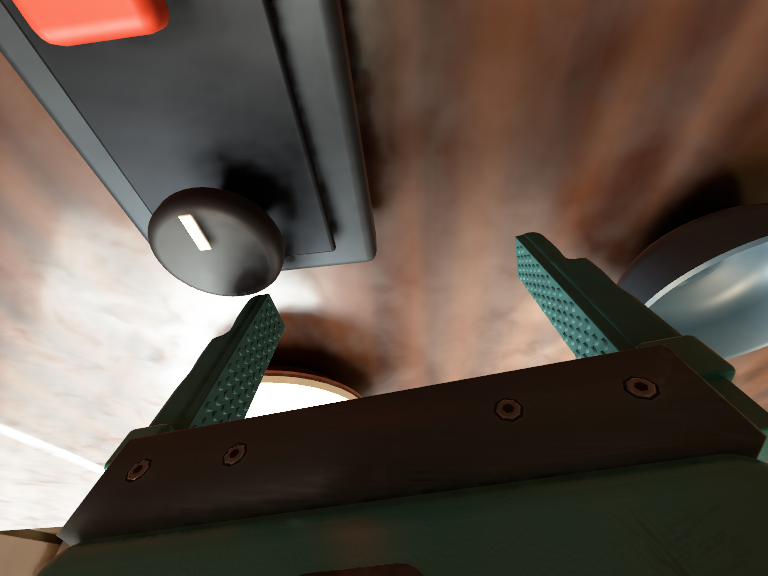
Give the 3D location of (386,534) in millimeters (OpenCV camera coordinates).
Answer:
(0, 32, 44)

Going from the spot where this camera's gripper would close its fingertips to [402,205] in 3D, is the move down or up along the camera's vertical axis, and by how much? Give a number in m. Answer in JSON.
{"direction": "up", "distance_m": 0.040}

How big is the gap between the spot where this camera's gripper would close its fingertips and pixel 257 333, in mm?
61

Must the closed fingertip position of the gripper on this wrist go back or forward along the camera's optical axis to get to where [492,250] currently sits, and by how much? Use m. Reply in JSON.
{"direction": "forward", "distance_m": 0.041}

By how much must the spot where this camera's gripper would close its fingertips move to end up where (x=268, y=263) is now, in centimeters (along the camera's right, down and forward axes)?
(-4.2, -0.7, -4.0)

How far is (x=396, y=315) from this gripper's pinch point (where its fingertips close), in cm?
8.2

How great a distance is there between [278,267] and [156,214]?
0.038 m

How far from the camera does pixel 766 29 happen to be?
4.89 inches

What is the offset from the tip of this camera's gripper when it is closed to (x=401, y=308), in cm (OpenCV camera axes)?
(0.9, 1.5, 7.4)

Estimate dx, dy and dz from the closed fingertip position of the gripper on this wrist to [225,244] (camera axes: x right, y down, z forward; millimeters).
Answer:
(-54, -12, -46)

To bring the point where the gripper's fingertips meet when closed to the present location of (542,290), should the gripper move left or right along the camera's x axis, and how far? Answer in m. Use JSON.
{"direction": "right", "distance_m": 0.053}

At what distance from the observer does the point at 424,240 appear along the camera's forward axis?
0.612 ft

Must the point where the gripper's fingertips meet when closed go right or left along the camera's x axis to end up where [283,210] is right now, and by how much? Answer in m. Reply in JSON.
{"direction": "left", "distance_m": 0.042}

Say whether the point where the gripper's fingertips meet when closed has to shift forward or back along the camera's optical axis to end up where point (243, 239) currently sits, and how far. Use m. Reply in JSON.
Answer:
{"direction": "back", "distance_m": 0.047}

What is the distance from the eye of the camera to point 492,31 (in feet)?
0.396

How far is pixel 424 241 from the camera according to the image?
0.187m

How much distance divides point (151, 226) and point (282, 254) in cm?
3.9

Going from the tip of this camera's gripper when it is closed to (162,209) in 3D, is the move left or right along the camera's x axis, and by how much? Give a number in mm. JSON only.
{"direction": "left", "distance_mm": 68}

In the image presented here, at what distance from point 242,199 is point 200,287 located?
0.038m

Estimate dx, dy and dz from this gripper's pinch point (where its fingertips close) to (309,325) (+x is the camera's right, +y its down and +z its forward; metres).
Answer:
(-0.055, 0.028, 0.082)
